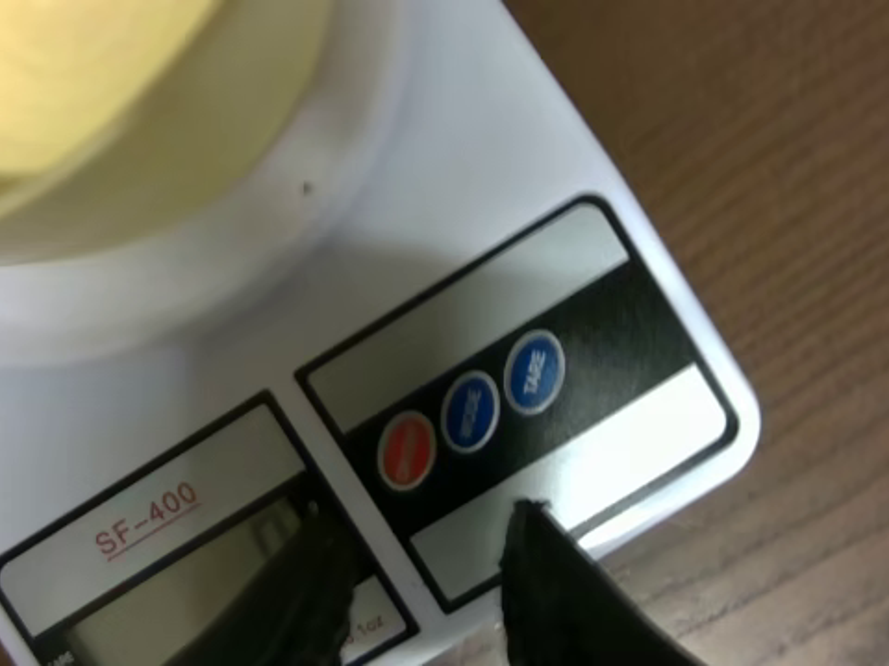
**Question:** Give the up/down error between the gripper's forward axis and the scale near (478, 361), measured in the wrist camera view.
**Answer:** Jog 1.7cm up.

**Question:** Side of the scale with respect to the end effector: left or right?
**Answer:** Right, that's it.

**Question:** fingertips to the scale, forward component along the approach axis only?
**Answer:** 3.0cm in the pointing direction.

